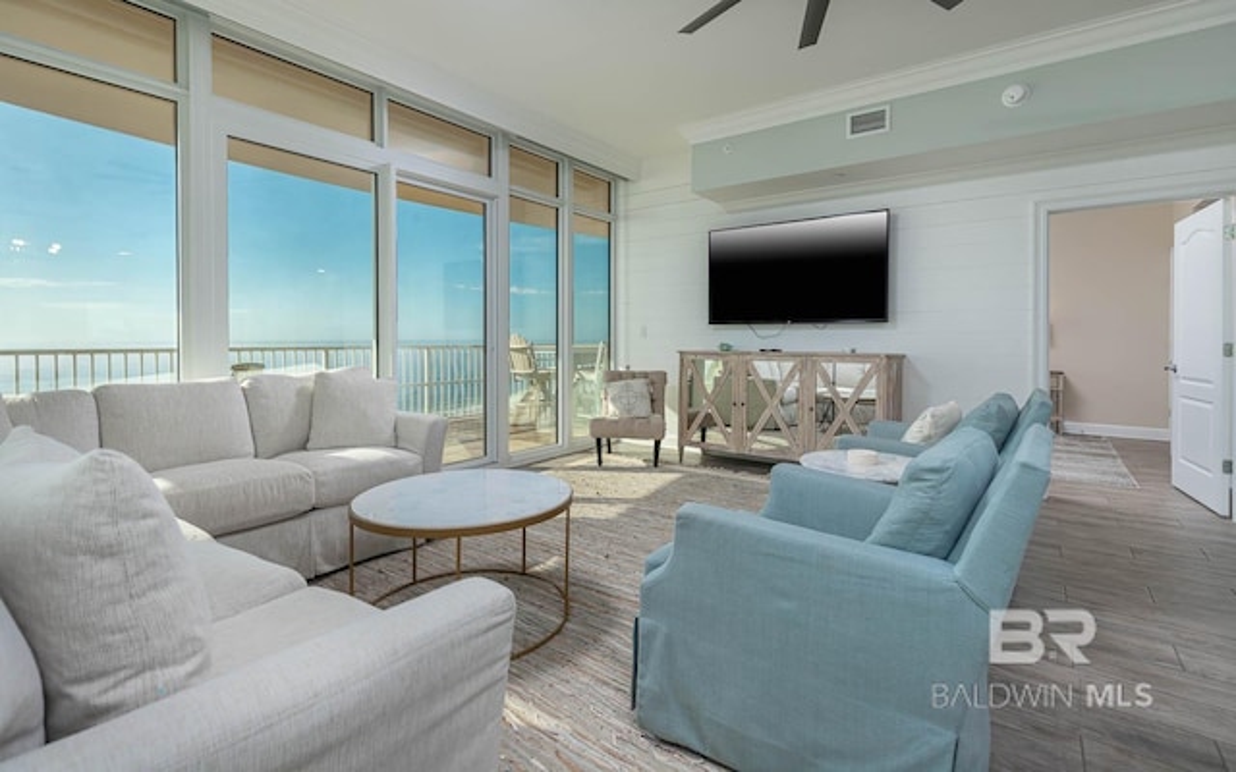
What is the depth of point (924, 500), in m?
1.319
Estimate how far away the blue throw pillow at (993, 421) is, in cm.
217.4
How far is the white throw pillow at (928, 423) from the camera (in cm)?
281.8
